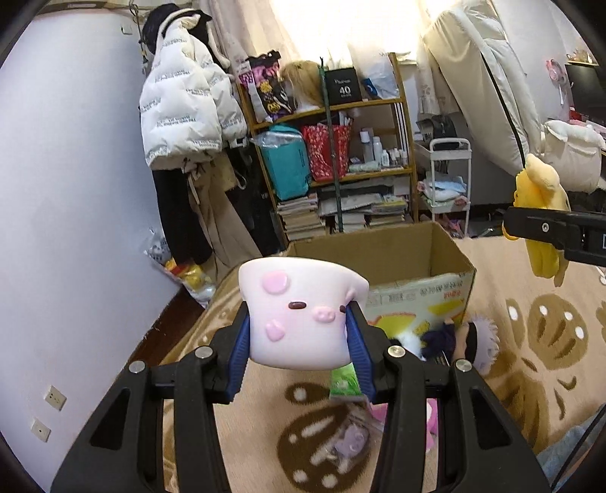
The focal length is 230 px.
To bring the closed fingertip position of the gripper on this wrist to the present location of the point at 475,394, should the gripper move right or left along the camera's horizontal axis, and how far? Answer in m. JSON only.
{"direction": "right", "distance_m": 0.058}

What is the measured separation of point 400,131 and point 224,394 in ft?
4.082

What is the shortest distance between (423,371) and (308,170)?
1.022 metres

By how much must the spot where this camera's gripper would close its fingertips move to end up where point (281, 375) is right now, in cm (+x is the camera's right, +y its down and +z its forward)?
(-2.5, 14.5, 16.3)

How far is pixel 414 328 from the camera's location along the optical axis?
26.6 cm

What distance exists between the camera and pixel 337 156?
37.35 inches

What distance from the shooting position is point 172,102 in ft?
1.908

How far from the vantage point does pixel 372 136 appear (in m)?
1.012

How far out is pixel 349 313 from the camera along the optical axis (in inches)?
3.92

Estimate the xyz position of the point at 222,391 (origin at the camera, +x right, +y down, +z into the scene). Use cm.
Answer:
(-2.4, 4.5, 6.0)

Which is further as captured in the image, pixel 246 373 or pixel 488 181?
pixel 488 181

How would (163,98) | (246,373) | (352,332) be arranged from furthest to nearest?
(163,98) → (246,373) → (352,332)

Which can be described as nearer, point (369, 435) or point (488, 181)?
point (369, 435)

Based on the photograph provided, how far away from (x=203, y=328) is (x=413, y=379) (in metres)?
0.460

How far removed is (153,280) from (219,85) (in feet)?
3.176

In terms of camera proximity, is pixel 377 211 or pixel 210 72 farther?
pixel 377 211

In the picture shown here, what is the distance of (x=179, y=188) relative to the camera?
0.877m

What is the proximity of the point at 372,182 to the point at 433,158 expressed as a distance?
0.350m

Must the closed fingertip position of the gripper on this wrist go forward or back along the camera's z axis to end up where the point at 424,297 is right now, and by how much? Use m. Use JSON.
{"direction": "forward", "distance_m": 0.108}

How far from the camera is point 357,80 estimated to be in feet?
2.569

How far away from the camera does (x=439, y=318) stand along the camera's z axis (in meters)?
0.254

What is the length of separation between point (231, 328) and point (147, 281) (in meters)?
1.173

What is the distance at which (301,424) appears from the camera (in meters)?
0.224

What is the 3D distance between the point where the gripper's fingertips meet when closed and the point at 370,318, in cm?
16.5

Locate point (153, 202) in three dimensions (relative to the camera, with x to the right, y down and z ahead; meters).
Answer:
(-0.760, -0.235, 1.034)

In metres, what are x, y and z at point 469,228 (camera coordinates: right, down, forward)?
(0.991, -0.112, 1.099)

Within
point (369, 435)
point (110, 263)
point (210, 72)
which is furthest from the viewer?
point (110, 263)
